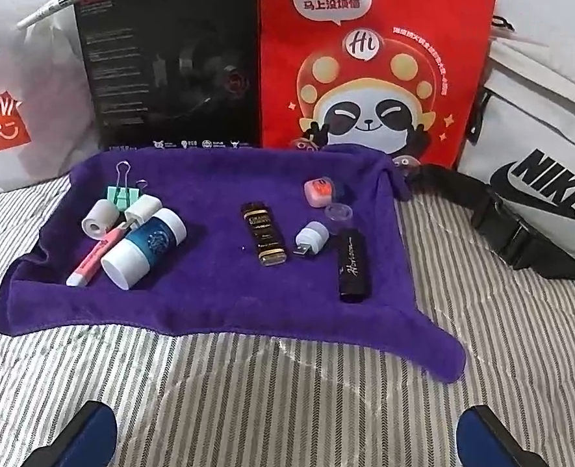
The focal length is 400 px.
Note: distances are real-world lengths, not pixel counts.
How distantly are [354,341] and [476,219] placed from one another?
0.676 feet

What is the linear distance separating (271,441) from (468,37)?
1.321ft

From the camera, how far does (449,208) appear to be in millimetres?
421

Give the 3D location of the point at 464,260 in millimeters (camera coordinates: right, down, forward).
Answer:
(172, 22, 362)

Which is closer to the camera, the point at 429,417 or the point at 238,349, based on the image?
the point at 429,417

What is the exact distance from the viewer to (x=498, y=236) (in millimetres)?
362

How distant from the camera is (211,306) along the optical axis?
0.27 m

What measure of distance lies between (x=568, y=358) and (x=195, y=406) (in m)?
0.31

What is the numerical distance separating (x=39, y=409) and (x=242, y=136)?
0.36m

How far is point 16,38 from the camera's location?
32.1cm

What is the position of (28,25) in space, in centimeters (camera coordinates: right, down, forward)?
(-24.7, -21.4, 29.1)

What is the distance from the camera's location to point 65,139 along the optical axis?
1.453ft

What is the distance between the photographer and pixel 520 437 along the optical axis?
22.6 centimetres

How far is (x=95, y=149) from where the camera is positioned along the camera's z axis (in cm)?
48.9

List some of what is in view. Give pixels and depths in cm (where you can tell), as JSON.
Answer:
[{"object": "blue-and-white bottle", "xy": [143, 247], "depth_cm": 31.7}, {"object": "purple towel", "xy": [214, 297]}, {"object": "black-gold tube", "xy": [263, 233], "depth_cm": 35.9}, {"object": "black tube", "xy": [355, 265], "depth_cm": 33.1}]

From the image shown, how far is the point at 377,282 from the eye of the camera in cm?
32.5

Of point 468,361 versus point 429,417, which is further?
point 468,361

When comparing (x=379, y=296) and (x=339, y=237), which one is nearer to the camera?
(x=379, y=296)
